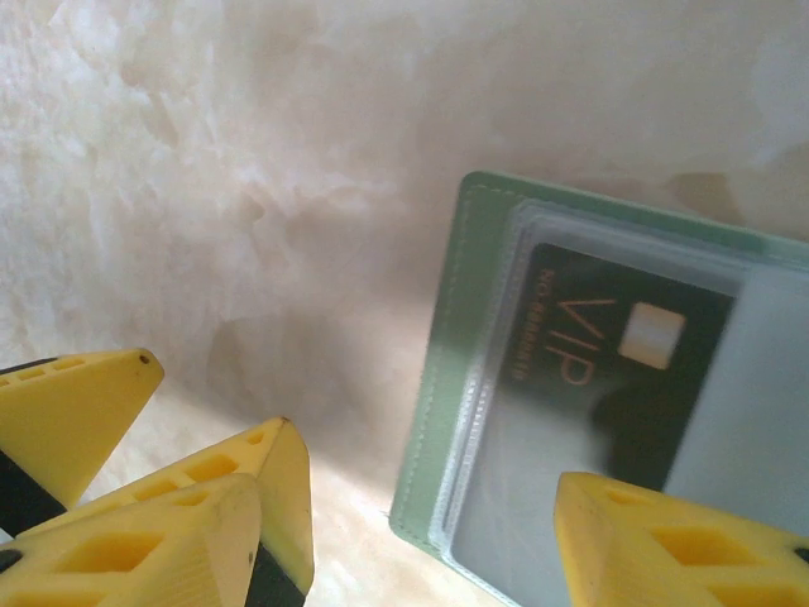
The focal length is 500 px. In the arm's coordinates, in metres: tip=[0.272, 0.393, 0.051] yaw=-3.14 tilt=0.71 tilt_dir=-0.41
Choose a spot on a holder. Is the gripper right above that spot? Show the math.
Holder: at (446, 380)
Where the gripper would land: (487, 439)
Gap right in the image ≈ -0.013 m
Gap up in the image ≈ 0.012 m
Image right, in the arm's axes = (cos(yaw), sin(yaw)) = (cos(-3.14), sin(-3.14)) = (-1.000, -0.002)
Image up, in the arm's axes = (-sin(yaw), cos(yaw)) = (0.002, -1.000)
Move = gap right * image right + gap up * image up = -0.013 * (-1.000, -0.002) + 0.012 * (0.002, -1.000) = (0.013, -0.012) m
Target = tip + move = (0.272, 0.393) + (0.013, -0.012) = (0.285, 0.381) m
Length of the move = sqrt(0.013^2 + (-0.012)^2) = 0.018 m
Lined up (within 0.02 m)? 0.018 < 0.02, so yes
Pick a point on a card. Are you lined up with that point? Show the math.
Card: at (607, 380)
Where the gripper would land: (487, 439)
Gap right in the image ≈ 0.026 m
Gap up in the image ≈ 0.020 m
Image right, in the arm's axes = (cos(yaw), sin(yaw)) = (cos(-3.14), sin(-3.14)) = (-1.000, -0.002)
Image up, in the arm's axes = (-sin(yaw), cos(yaw)) = (0.002, -1.000)
Move = gap right * image right + gap up * image up = 0.026 * (-1.000, -0.002) + 0.020 * (0.002, -1.000) = (-0.026, -0.020) m
Target = tip + move = (0.272, 0.393) + (-0.026, -0.020) = (0.246, 0.373) m
Length of the move = sqrt((-0.026)^2 + (-0.020)^2) = 0.033 m
Lined up (within 0.02 m)? 0.033 >= 0.02, so no
